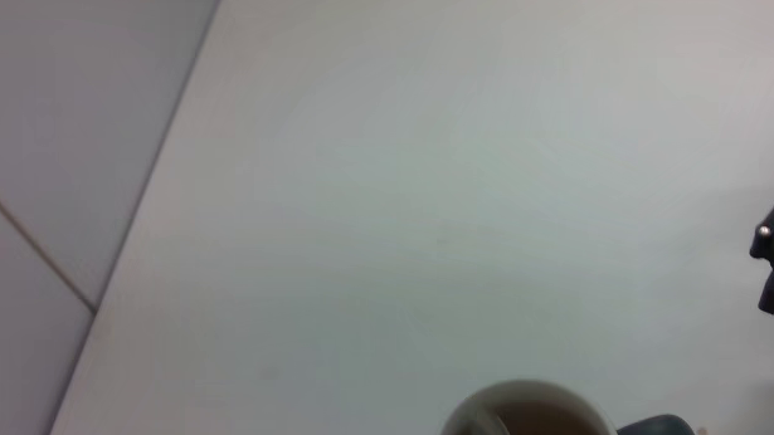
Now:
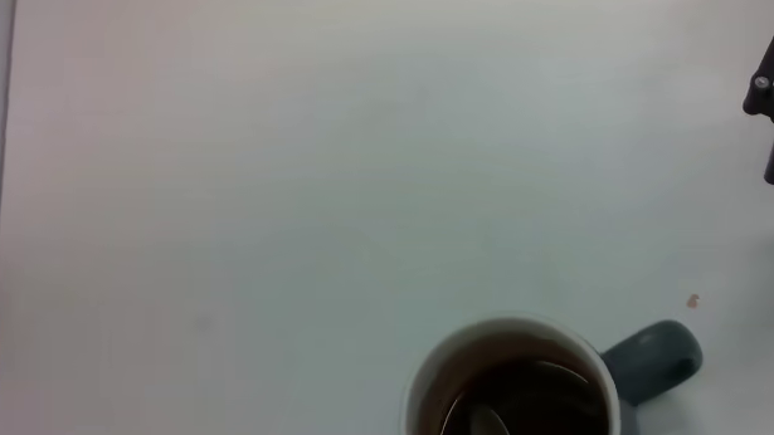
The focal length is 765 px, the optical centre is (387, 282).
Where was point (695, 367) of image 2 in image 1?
out of view
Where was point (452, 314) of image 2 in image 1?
hidden
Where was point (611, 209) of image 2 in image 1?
[637, 341]
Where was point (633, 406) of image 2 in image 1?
out of view
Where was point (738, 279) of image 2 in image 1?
[742, 416]
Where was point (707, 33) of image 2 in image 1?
[737, 218]
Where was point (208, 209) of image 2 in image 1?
[287, 287]
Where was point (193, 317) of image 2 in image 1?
[253, 371]
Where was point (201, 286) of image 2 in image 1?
[267, 347]
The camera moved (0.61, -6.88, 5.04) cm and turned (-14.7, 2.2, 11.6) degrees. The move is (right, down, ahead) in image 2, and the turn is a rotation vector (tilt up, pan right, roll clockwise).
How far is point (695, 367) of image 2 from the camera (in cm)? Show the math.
Match in image 1: out of view, so can't triangulate
Depth by eye ~ 30.7 cm
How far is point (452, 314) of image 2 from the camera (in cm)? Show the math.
Match in image 1: hidden, so can't triangulate
Depth by eye ~ 38.7 cm
